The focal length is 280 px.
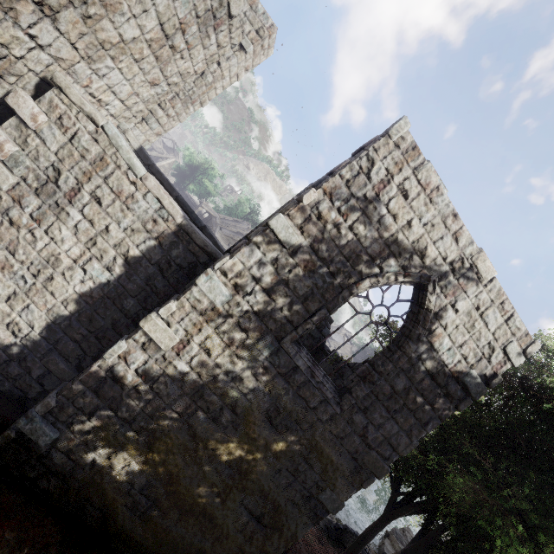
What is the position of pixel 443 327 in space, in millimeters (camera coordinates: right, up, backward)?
(3628, -1103, -6031)

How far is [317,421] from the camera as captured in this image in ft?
19.5

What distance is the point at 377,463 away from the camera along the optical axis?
6242 millimetres

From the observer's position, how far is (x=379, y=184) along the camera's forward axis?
5402 mm

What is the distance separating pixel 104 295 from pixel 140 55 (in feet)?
19.8

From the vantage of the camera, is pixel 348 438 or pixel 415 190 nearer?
pixel 415 190

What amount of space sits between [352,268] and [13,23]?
7.34m

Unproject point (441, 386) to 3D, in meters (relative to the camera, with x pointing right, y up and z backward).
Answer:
(3.71, -2.46, -6.23)

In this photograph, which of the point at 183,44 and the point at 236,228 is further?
the point at 236,228

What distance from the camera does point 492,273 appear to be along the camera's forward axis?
6000 mm

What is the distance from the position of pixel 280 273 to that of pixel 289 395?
258 centimetres

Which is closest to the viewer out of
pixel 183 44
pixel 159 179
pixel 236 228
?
pixel 183 44

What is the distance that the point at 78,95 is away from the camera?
5617 mm

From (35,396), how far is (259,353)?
5380 millimetres

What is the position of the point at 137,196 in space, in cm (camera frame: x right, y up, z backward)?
(-305, 177, -604)

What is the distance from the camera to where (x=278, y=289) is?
5430mm

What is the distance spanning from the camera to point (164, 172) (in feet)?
113

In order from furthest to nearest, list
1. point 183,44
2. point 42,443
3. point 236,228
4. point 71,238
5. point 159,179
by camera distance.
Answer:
point 236,228
point 159,179
point 183,44
point 71,238
point 42,443

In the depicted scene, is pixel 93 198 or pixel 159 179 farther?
pixel 159 179

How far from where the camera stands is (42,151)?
569 cm

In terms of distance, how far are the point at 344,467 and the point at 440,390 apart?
109 inches

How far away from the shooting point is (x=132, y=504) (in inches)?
223

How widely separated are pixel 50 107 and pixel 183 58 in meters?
4.20
